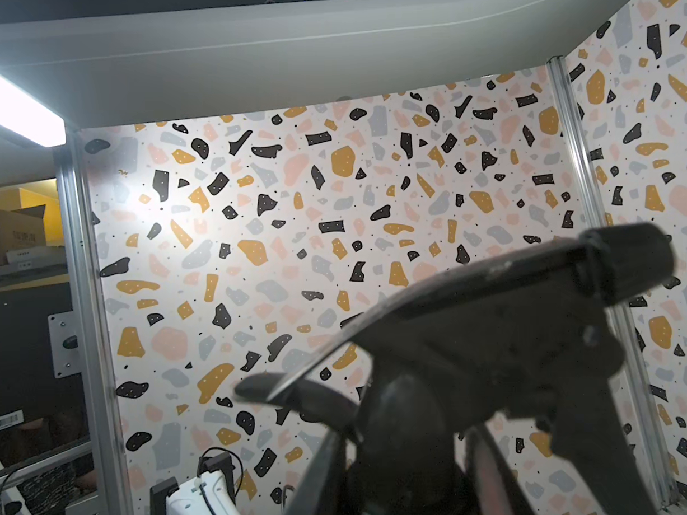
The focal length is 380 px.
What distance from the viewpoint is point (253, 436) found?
0.75 metres

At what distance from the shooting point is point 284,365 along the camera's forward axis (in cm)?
76.8

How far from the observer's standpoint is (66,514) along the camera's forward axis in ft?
2.57

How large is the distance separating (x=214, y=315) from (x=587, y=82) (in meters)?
0.91

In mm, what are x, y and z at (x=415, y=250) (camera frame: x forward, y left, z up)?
(798, -159, 15)

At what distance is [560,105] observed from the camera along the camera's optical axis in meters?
0.80

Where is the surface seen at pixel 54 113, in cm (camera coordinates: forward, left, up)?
(65.8, 44.3, 21.4)

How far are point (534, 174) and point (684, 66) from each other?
0.33m

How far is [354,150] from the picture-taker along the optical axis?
32.05 inches

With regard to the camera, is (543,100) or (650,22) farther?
(543,100)

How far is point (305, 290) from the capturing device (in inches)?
30.83

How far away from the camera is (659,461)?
0.74 m

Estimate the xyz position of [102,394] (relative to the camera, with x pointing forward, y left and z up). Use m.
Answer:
(0.719, 0.389, -0.208)

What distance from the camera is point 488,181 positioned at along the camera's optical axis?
809mm

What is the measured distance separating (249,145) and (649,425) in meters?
1.02

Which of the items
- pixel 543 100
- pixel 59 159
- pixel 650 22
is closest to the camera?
pixel 650 22

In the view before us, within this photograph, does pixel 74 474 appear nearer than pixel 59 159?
No

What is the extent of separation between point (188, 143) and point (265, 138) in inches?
5.65

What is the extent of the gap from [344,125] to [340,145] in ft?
0.15

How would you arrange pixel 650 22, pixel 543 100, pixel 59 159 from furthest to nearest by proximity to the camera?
pixel 543 100
pixel 59 159
pixel 650 22

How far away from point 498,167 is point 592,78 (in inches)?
10.60

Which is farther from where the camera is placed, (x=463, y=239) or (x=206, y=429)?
(x=463, y=239)

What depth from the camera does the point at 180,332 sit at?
75.9cm
